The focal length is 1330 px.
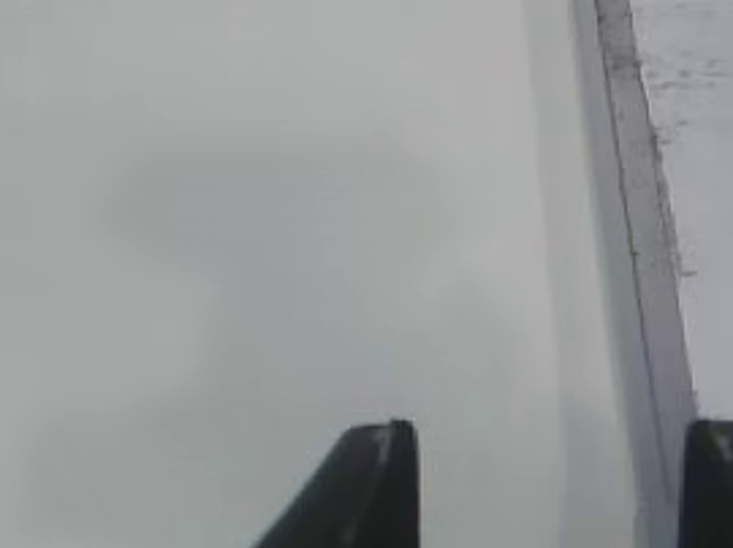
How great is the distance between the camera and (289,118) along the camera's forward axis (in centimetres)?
42.0

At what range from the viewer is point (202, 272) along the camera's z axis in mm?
389

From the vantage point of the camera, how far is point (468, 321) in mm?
367

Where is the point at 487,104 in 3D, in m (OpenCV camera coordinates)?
(0.037, -0.053, 0.413)

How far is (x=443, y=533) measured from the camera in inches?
13.06

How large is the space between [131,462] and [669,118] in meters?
0.182

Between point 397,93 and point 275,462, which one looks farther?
point 397,93

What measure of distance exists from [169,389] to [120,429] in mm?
16

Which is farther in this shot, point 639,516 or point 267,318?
point 267,318

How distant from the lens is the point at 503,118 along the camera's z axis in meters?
0.408

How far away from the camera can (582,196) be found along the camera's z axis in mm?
386

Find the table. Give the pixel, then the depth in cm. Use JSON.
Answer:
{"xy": [118, 104], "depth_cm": 43.2}

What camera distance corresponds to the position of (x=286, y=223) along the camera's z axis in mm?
395

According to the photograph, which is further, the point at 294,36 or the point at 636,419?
the point at 294,36

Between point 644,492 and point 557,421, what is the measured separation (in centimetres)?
2.9

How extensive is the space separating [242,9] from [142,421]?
156mm

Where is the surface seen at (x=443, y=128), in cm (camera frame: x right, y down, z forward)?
(2.4, -4.5, 40.9)

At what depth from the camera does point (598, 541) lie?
0.325 metres
